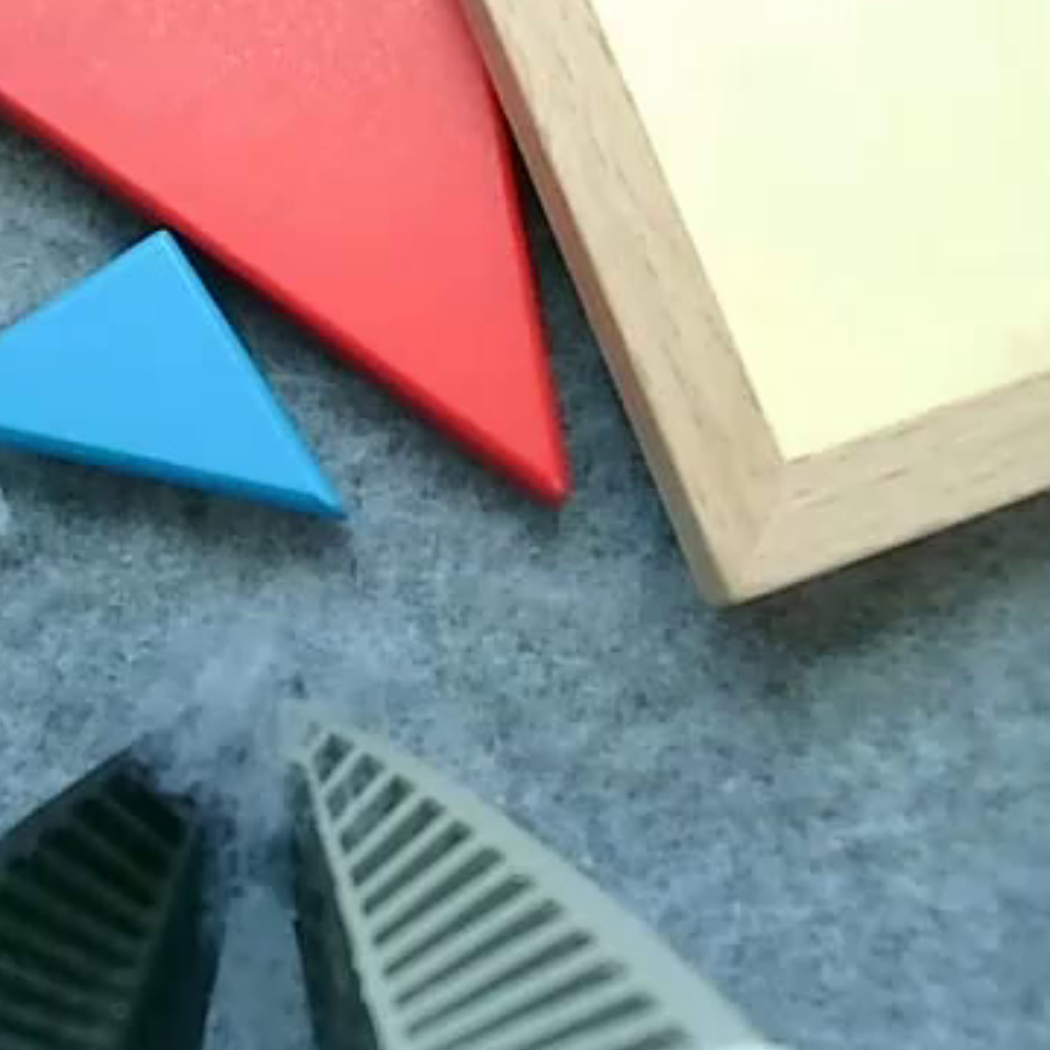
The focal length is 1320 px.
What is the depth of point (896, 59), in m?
0.135
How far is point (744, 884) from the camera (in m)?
0.129
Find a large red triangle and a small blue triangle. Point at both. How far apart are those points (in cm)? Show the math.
Large red triangle: pixel (285, 103), depth: about 13.3 cm
Small blue triangle: pixel (136, 384), depth: about 13.1 cm
Offset in the image plane: about 3.2 cm
Depth offset = 13.3 - 13.1 = 0.2 cm
Straight-line distance = sqrt(offset in the image plane^2 + depth offset^2) = sqrt(3.2^2 + 0.2^2) = 3.2 cm
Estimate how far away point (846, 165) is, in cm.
13.4
